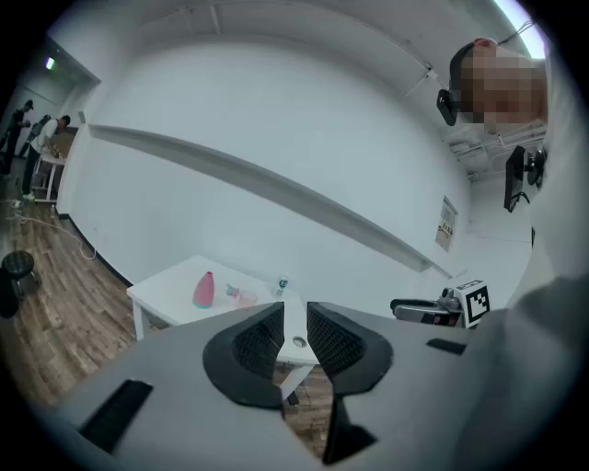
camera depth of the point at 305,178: 881 millimeters
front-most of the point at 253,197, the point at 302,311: the point at 302,311
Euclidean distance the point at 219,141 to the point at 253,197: 472 millimeters
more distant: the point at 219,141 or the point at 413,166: the point at 413,166
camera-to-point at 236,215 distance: 981 millimeters
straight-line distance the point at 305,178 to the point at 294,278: 748 millimeters
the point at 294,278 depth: 1067 millimeters
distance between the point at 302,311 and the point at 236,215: 806 millimeters
